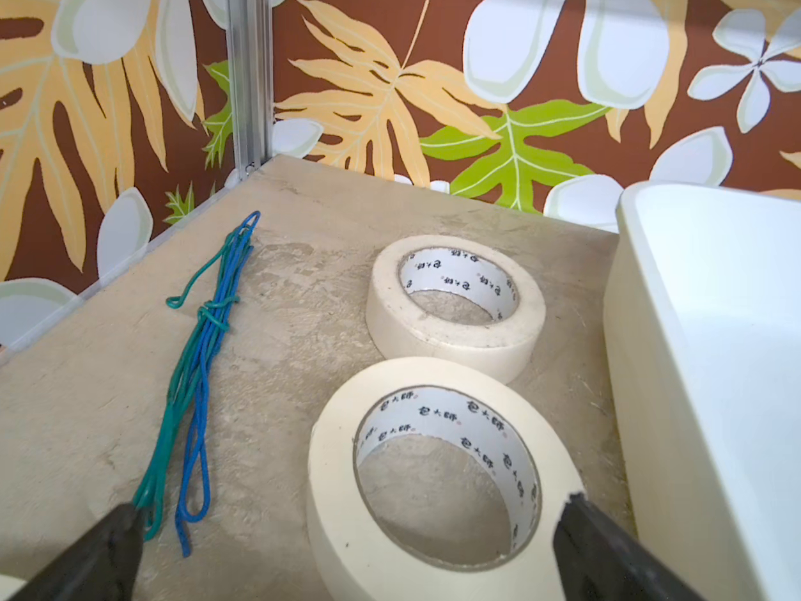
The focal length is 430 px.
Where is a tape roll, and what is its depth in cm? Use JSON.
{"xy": [424, 263], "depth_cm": 32.0}
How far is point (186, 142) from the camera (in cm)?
44.3
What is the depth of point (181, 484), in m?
0.193
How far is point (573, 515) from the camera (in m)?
0.094
